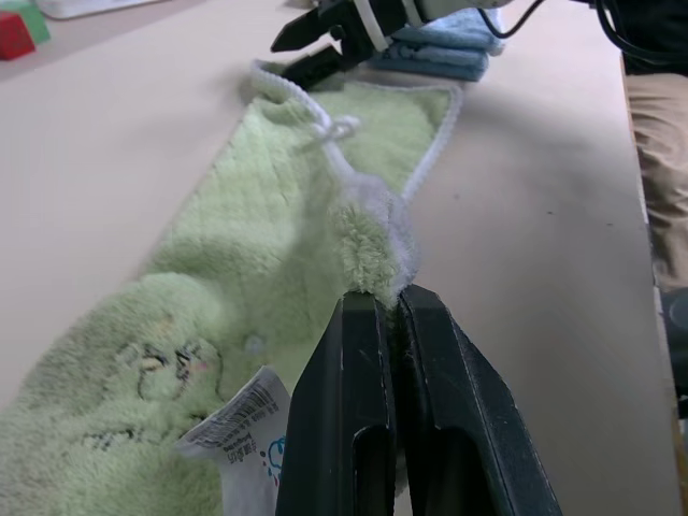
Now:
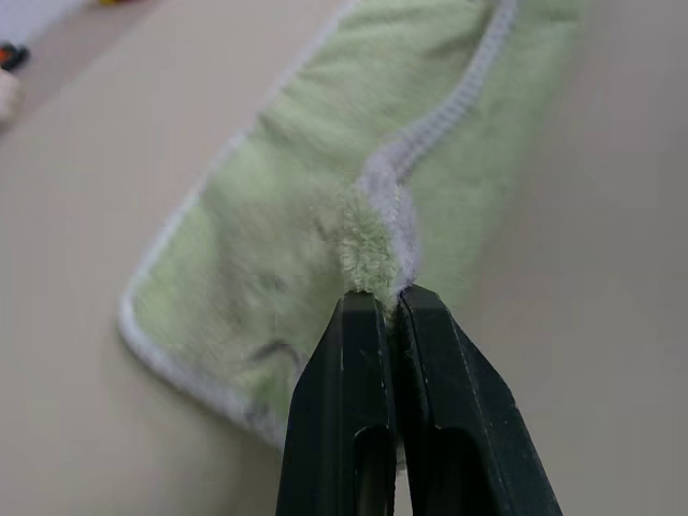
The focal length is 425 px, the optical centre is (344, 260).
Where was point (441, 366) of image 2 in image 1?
on the gripper
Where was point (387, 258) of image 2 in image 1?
moved
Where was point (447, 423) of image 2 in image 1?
on the gripper
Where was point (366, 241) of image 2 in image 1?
moved
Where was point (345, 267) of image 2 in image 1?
moved
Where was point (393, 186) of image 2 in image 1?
moved
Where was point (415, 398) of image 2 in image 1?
on the gripper
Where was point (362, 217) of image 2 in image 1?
moved
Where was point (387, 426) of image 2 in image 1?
on the gripper
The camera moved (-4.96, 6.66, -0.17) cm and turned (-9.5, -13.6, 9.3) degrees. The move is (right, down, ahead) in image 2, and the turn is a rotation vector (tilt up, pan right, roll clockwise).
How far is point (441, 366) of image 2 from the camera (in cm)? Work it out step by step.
Match in image 1: it moves with the camera, so can't triangulate
Depth by eye ≈ 6.6 cm
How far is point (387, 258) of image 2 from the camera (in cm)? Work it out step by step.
Match in image 1: it moved, so can't triangulate
Depth by eye ≈ 9.1 cm
